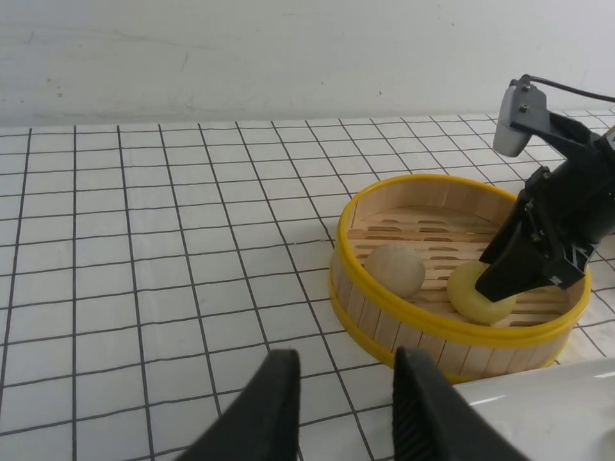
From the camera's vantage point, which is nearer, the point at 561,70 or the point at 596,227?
the point at 596,227

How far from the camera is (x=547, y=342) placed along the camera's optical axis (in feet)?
1.437

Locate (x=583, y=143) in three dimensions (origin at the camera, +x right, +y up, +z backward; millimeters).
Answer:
(195, 62, -405)

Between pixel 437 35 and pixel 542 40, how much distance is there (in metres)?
0.169

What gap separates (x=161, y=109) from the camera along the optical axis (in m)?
0.735

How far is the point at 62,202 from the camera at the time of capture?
1.936 ft

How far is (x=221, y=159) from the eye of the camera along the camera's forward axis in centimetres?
69.1

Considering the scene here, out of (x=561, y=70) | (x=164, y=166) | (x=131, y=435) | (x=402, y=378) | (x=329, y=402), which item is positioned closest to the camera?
(x=402, y=378)

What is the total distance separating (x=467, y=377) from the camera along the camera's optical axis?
17.59 inches

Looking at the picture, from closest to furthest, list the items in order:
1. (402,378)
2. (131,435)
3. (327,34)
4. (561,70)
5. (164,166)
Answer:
(402,378), (131,435), (164,166), (327,34), (561,70)

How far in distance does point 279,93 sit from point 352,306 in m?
0.388

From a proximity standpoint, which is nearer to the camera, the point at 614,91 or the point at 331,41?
the point at 331,41

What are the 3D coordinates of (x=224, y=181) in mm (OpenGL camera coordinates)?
(-93, 55, -655)

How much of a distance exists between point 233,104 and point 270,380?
0.690 meters

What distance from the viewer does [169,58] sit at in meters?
0.701

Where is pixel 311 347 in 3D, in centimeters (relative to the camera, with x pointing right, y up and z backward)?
(0.3, -9.7, -47.7)

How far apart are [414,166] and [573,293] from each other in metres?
0.290

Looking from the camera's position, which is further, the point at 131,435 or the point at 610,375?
the point at 610,375

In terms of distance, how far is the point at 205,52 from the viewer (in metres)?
0.707

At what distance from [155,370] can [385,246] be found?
0.209 m

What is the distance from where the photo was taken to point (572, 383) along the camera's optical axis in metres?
0.459

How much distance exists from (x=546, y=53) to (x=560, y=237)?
0.535 metres

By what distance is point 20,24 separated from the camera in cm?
63.9
